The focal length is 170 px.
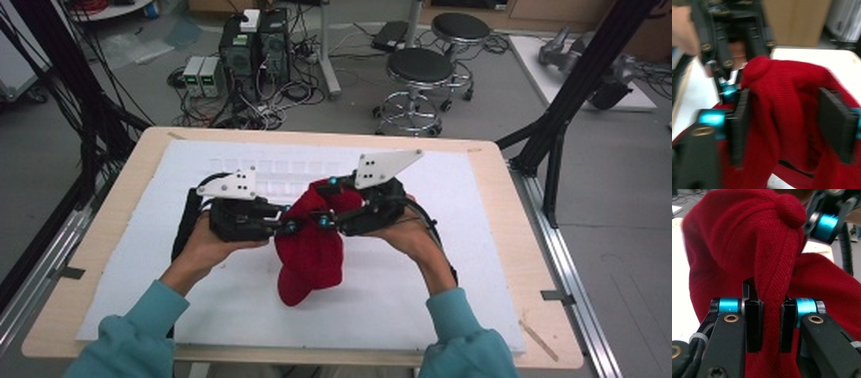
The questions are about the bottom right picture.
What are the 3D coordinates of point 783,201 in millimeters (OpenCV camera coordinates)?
(8, -42, 88)

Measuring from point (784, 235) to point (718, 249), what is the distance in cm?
4.4

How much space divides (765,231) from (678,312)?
0.893ft

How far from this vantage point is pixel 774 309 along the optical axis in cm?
8.4

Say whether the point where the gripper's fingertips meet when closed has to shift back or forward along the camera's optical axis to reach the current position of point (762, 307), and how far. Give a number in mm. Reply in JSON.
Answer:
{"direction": "back", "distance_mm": 29}

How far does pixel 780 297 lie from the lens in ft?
0.280

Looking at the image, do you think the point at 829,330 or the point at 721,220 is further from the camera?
the point at 721,220

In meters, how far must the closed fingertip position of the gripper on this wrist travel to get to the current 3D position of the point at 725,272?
0.035

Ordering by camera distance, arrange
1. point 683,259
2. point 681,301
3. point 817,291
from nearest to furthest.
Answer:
point 817,291 → point 681,301 → point 683,259

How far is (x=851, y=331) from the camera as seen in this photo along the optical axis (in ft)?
0.382

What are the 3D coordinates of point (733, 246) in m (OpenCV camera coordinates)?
(-0.021, -0.024, 0.107)

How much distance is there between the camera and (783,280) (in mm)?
86

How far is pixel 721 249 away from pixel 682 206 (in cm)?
290.2

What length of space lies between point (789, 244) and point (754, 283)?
0.095ft

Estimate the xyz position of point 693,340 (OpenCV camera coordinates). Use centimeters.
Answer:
(-2.7, 2.1, 6.1)

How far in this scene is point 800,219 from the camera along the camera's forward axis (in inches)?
3.53

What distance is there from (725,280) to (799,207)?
0.074 metres

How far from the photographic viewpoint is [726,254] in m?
0.102

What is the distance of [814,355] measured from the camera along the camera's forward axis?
0.205 feet

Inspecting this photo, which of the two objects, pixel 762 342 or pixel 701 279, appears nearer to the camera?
pixel 762 342

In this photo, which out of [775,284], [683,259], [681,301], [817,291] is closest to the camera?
[775,284]

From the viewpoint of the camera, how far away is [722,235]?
0.380ft

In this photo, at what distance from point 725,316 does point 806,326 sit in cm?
3.3

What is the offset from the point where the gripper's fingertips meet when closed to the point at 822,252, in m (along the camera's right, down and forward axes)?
(0.186, -0.109, 0.469)

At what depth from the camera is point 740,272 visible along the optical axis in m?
0.110

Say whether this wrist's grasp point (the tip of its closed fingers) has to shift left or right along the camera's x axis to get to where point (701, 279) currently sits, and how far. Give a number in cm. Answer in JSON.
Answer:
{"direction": "left", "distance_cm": 5.3}
